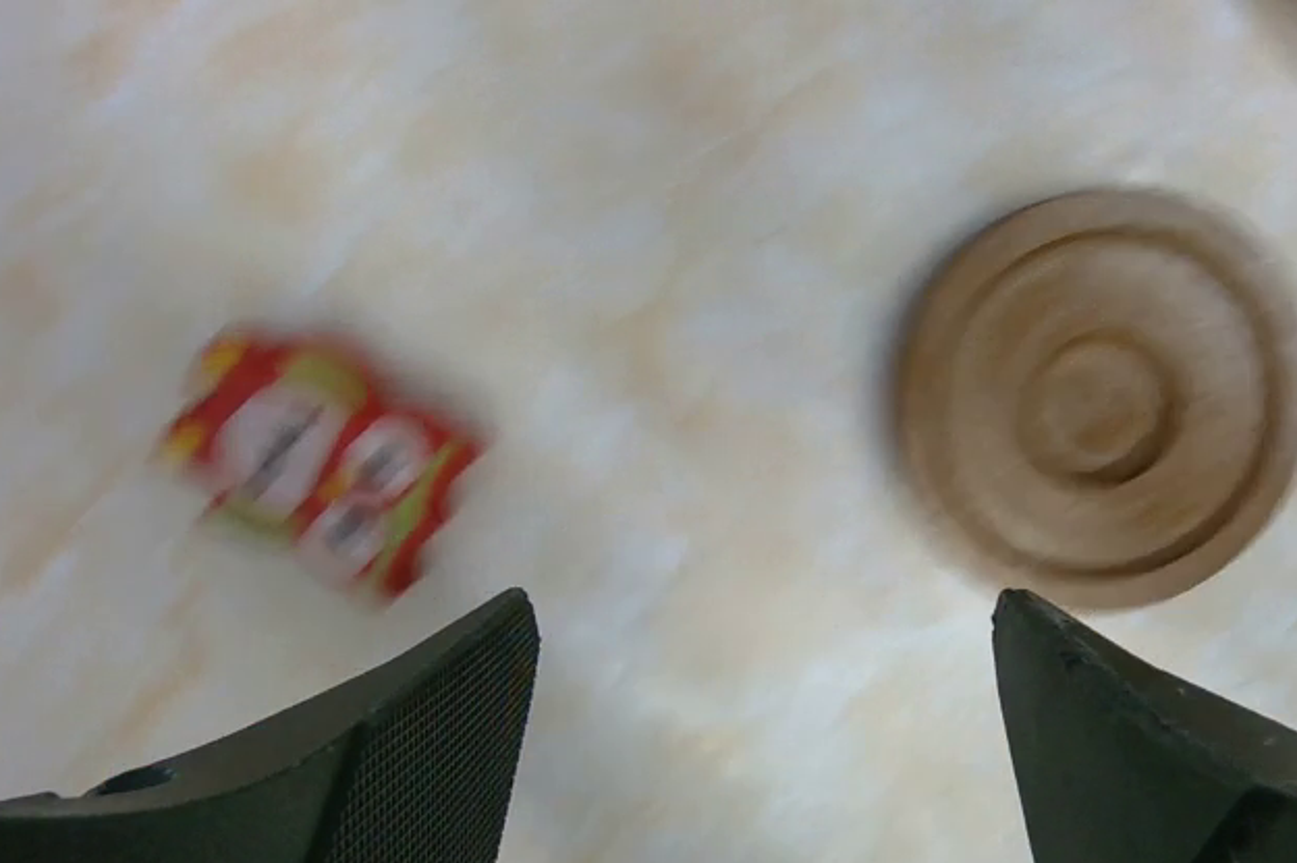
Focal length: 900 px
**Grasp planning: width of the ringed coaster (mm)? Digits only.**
109

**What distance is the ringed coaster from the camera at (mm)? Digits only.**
232

